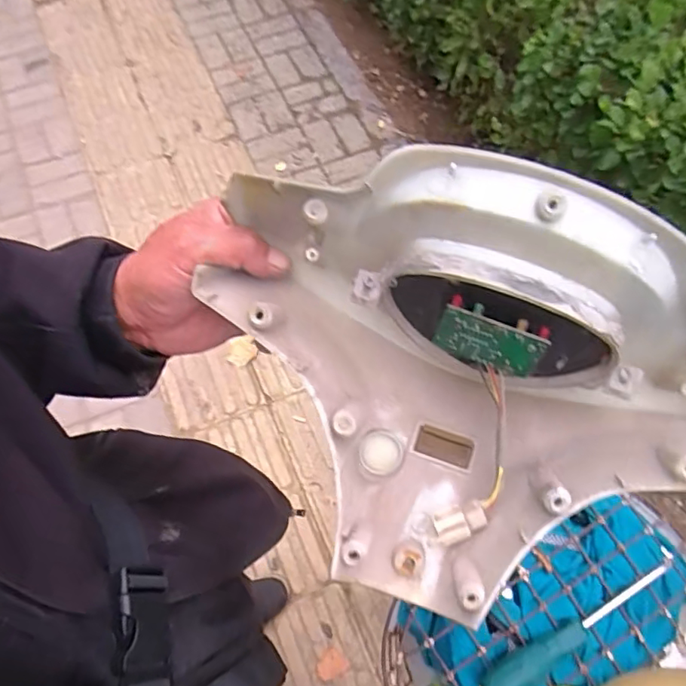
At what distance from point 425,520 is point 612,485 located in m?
0.11

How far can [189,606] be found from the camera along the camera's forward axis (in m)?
0.36

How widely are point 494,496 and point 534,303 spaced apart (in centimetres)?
12.0

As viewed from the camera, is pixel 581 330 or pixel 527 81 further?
pixel 527 81

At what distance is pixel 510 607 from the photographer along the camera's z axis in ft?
1.40

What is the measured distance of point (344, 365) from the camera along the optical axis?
13.71 inches

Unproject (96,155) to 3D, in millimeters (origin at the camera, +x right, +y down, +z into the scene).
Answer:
(-897, -674, 2201)

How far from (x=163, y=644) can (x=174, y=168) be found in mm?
2022

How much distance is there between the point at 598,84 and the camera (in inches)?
46.70

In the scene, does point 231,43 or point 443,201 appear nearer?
point 443,201

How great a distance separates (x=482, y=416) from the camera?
1.203ft

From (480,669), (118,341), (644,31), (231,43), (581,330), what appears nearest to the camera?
(581,330)

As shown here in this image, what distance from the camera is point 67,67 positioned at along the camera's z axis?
2525mm

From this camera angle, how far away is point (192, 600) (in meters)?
0.36

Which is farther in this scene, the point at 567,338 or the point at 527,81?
the point at 527,81

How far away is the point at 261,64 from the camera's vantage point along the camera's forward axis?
234.0cm

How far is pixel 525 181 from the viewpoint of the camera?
281mm

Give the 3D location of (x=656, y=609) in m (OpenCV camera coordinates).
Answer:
(0.268, 0.227, 0.423)

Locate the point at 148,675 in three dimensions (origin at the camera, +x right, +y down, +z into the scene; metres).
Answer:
(-0.113, 0.193, 0.307)

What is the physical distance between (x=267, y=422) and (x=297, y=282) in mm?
1190

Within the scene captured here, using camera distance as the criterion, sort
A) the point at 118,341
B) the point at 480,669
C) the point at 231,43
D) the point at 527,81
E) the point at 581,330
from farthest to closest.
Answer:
1. the point at 231,43
2. the point at 527,81
3. the point at 480,669
4. the point at 118,341
5. the point at 581,330

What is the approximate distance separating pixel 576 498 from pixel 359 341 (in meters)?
0.17

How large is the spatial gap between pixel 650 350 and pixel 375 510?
0.19 metres
